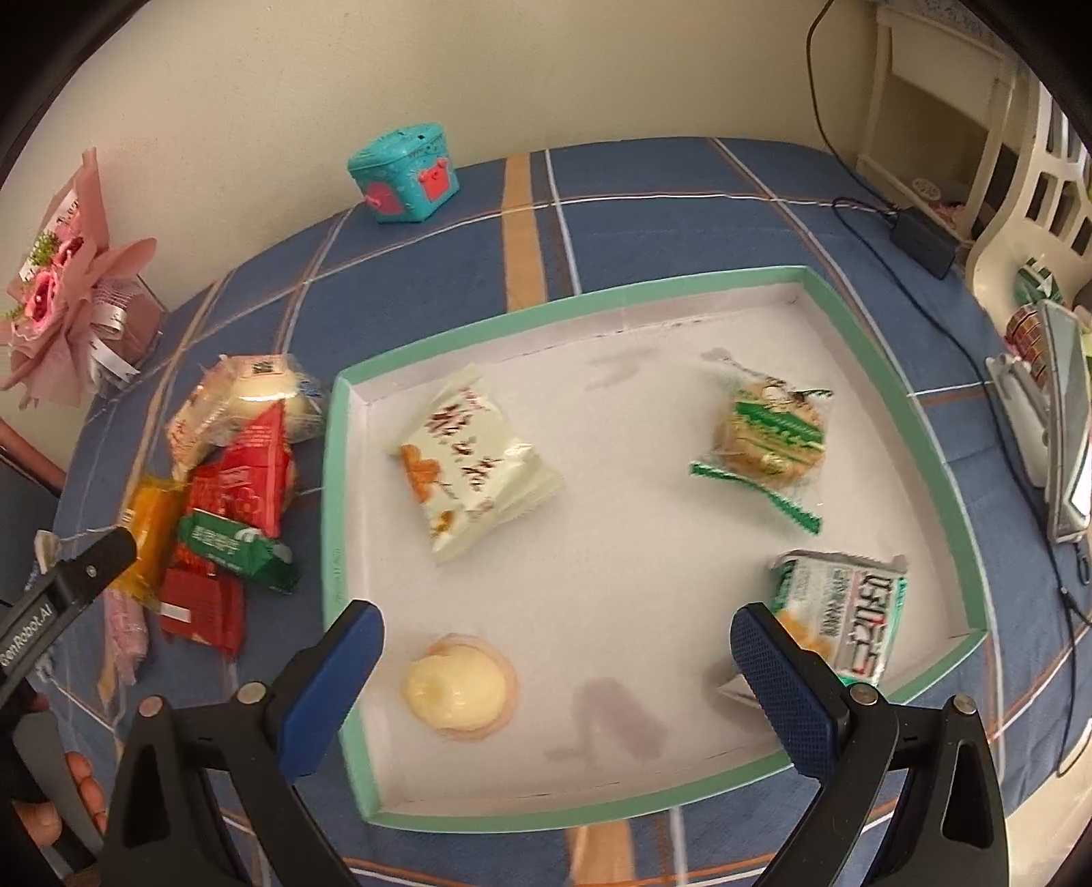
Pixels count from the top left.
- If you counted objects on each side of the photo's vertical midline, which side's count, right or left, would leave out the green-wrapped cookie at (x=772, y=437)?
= left
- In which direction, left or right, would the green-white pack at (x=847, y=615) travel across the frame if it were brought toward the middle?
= left
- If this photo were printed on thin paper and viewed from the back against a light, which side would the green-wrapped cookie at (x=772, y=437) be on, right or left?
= left
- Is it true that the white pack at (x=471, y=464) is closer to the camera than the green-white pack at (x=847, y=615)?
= no
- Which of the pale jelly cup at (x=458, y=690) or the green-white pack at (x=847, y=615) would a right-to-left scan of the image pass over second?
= the pale jelly cup
